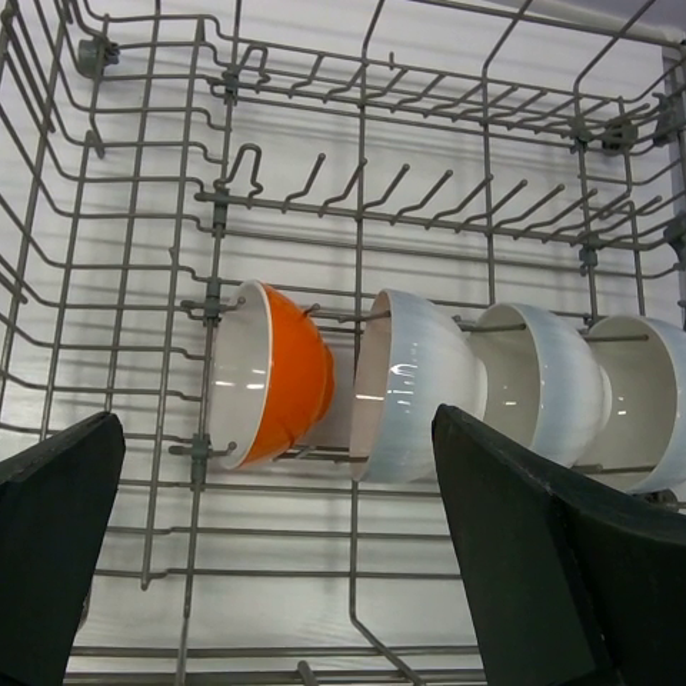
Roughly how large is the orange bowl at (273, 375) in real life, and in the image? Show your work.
True size ≈ 9.8 cm
Edge pixels: (266, 460), (277, 290)
Size in the image = √((277 − 266)² + (460 − 290)²) = 170 px
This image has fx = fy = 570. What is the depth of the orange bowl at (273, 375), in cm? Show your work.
Depth = focal length × true size ÷ size in the image = 570 × 9.8 ÷ 170 = 32.9 cm
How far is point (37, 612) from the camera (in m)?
0.100
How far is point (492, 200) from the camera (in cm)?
47.2
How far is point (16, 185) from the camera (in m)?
0.436
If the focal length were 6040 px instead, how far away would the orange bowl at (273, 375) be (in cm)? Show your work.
Depth = focal length × true size ÷ size in the image = 6040 × 9.8 ÷ 170 = 348.2 cm
